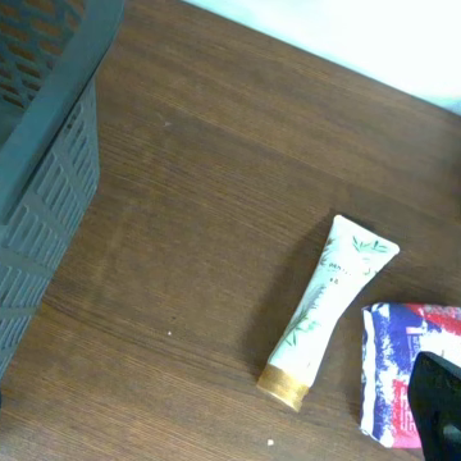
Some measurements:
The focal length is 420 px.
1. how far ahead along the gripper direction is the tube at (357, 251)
about 32.9 centimeters
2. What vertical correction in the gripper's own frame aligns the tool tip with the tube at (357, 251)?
14.7 centimeters down
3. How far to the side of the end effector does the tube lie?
16.4 centimeters to the right
